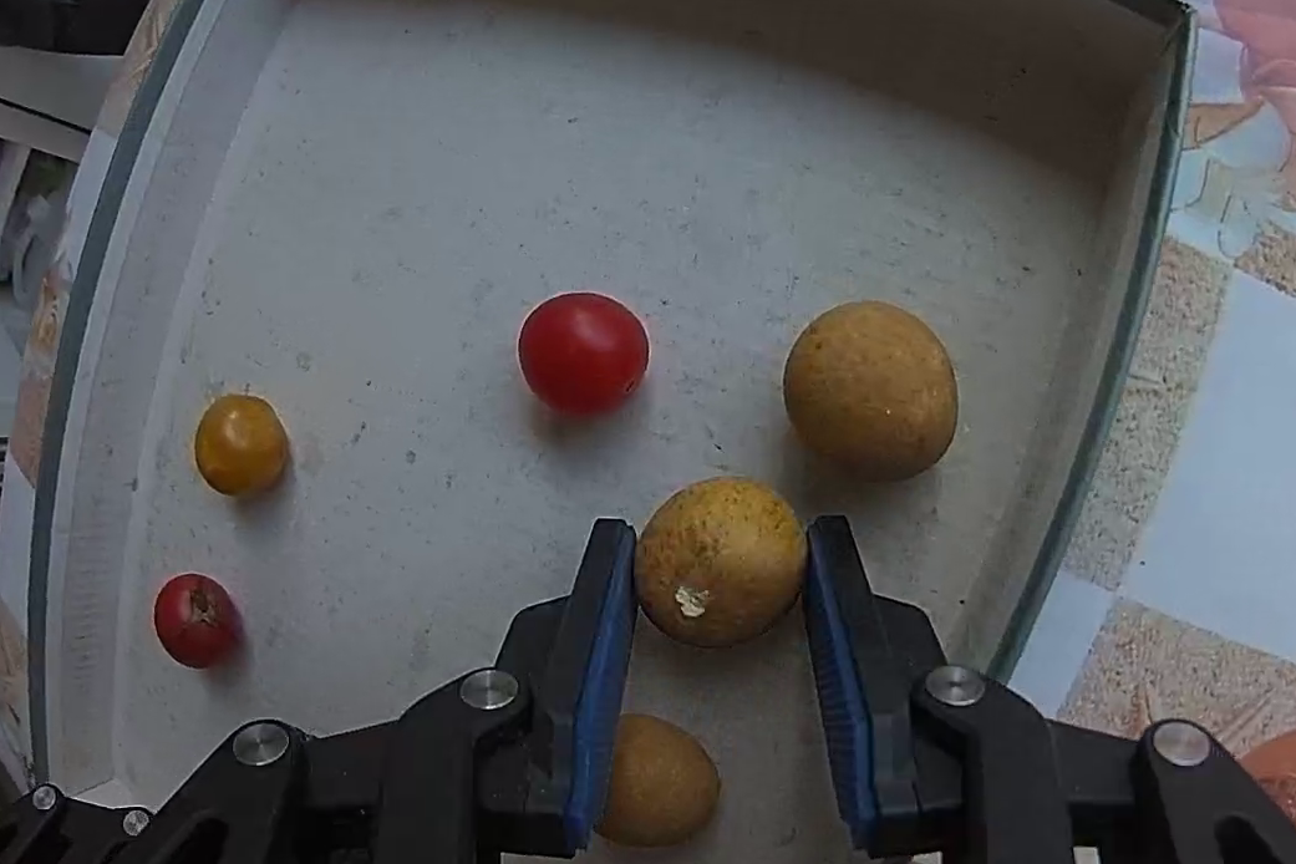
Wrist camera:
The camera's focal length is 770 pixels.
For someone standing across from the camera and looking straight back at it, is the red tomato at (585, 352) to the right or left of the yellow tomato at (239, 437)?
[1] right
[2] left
[2]
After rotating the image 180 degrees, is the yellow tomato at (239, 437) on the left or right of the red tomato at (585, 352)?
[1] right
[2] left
[1]
